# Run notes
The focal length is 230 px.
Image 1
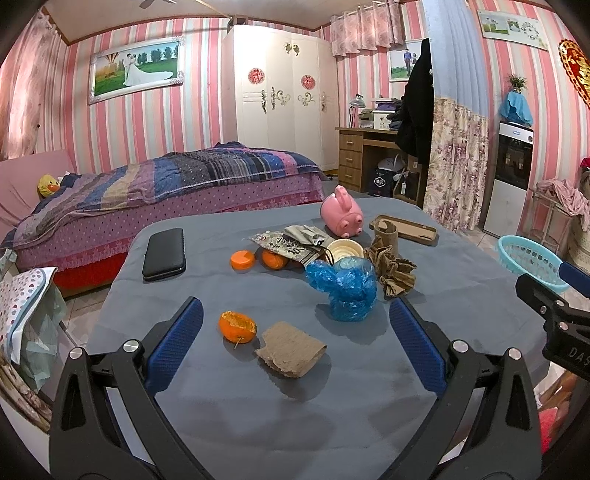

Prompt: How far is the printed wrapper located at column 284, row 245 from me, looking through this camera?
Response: 36.8 cm

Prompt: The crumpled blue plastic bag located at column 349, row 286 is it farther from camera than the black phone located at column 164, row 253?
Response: No

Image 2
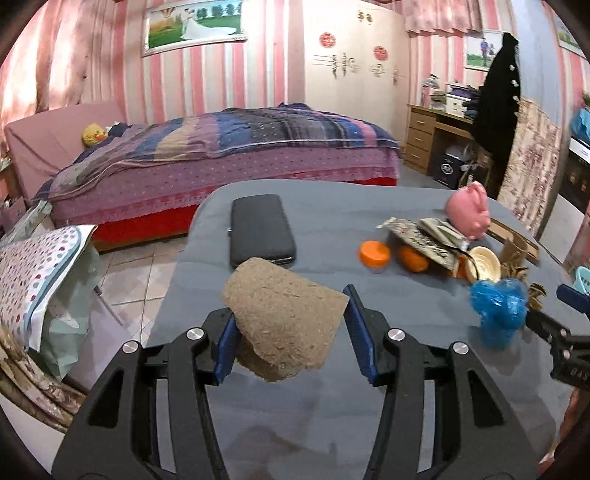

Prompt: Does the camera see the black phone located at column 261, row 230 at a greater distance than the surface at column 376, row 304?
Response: Yes

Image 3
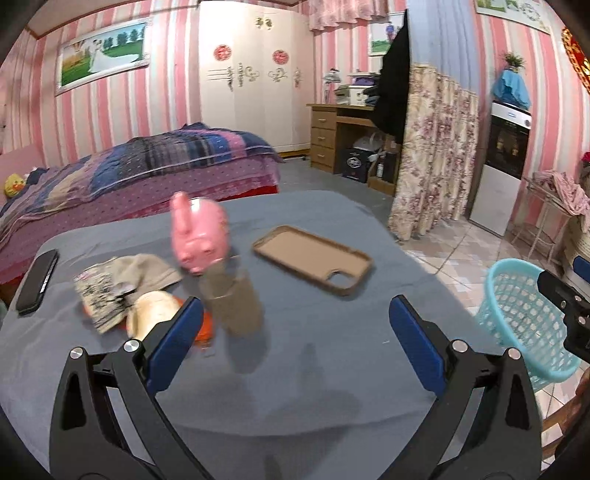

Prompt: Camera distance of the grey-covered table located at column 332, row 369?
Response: 16.4 cm

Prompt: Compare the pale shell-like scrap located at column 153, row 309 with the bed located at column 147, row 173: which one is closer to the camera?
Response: The pale shell-like scrap

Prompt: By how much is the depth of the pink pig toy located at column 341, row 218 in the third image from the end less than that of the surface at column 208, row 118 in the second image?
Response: 120.9 cm

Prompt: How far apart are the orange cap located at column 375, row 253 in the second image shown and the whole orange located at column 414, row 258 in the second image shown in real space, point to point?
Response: 5.1 cm

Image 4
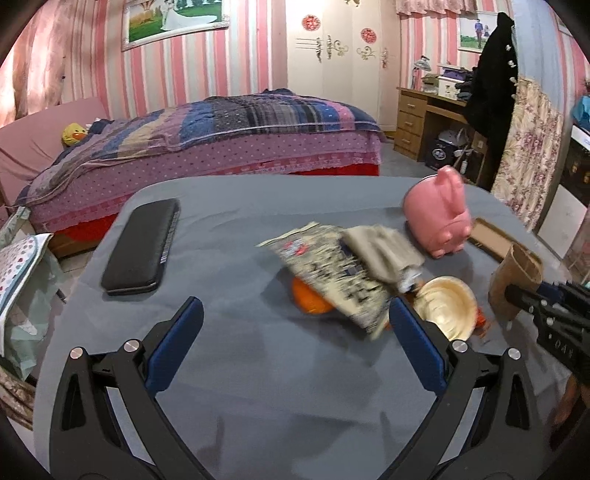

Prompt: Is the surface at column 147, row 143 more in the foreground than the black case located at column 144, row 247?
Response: No

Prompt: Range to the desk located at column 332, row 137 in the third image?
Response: 214.8 cm

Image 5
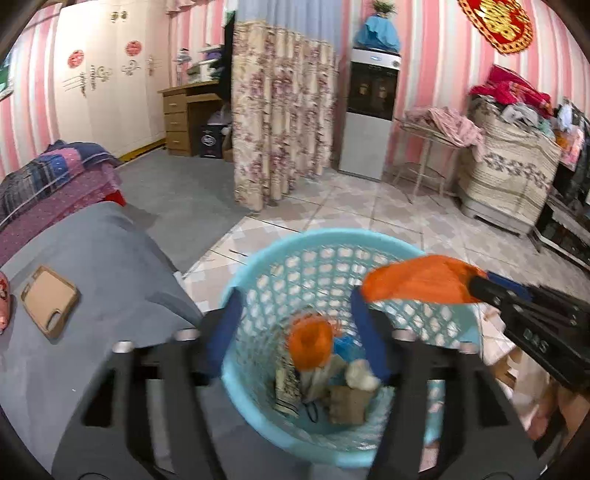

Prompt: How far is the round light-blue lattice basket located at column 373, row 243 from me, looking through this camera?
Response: 27.5 cm

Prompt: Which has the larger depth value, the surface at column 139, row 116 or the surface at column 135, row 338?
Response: The surface at column 139, row 116

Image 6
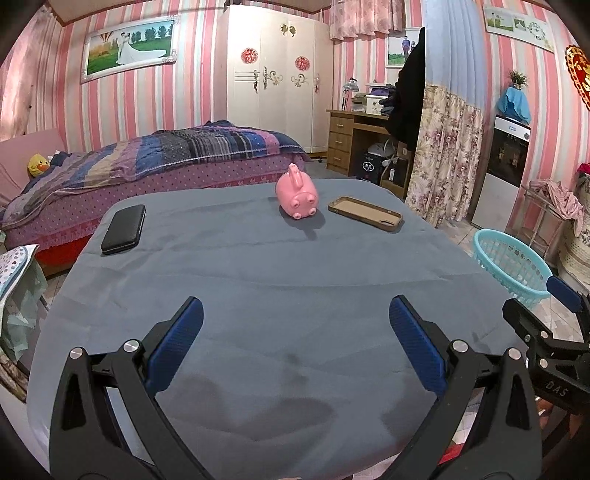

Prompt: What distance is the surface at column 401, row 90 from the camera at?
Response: 144.3 cm

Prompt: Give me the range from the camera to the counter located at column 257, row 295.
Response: 26.1 cm

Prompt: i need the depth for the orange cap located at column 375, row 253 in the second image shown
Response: 27.1 cm

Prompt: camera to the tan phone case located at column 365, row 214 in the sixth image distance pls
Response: 45.0 cm

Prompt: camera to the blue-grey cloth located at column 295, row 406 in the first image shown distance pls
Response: 16.2 cm

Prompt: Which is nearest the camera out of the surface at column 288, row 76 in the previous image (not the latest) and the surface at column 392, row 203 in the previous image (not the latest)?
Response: The surface at column 288, row 76 in the previous image (not the latest)

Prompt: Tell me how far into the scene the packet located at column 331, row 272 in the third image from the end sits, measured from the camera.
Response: 17.8 cm

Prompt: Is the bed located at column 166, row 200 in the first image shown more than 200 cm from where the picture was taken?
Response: No

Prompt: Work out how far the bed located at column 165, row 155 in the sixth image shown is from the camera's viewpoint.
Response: 102.2 cm

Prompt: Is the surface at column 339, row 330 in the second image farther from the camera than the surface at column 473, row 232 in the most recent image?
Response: No

